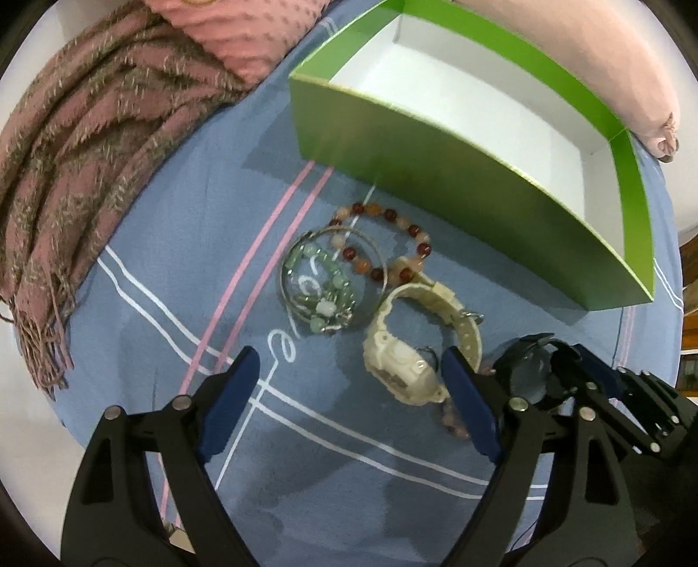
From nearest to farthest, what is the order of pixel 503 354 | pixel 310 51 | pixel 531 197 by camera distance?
pixel 531 197 < pixel 503 354 < pixel 310 51

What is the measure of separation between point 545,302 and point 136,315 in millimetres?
290

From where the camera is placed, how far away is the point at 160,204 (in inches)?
5.91

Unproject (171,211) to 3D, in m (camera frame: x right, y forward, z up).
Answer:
(-0.121, 0.150, 0.046)

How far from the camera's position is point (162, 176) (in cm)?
15.4

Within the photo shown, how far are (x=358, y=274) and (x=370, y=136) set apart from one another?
78 millimetres

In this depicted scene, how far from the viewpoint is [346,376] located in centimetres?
14.3

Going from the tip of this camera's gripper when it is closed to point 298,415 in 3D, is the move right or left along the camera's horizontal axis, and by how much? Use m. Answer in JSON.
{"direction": "left", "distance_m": 0.028}

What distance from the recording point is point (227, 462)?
12.6cm

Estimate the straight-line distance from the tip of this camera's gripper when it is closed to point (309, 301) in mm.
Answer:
36

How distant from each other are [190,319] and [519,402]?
0.167 m

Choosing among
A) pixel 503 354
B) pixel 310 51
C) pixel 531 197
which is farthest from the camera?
pixel 310 51

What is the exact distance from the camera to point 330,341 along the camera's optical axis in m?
0.146

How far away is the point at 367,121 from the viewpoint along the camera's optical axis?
120 mm

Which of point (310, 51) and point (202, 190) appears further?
point (310, 51)

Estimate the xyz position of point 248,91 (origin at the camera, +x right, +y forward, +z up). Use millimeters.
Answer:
(-81, 167, 152)

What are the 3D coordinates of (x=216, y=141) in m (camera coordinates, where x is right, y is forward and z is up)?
(-0.097, 0.161, 0.101)

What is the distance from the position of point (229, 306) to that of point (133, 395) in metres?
0.101

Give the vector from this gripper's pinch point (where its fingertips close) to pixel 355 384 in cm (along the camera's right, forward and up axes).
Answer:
(0.4, 1.2, -2.4)

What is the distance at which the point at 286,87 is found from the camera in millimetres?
172

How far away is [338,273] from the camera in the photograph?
15.3cm

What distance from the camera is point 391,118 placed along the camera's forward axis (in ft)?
0.366

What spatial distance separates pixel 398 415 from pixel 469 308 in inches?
3.12

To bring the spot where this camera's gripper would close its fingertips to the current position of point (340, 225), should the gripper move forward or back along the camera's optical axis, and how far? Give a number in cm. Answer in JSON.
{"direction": "forward", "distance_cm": 2.7}

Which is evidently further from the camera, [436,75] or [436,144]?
[436,75]

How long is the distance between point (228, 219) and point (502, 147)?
223mm

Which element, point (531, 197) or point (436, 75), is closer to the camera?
point (531, 197)
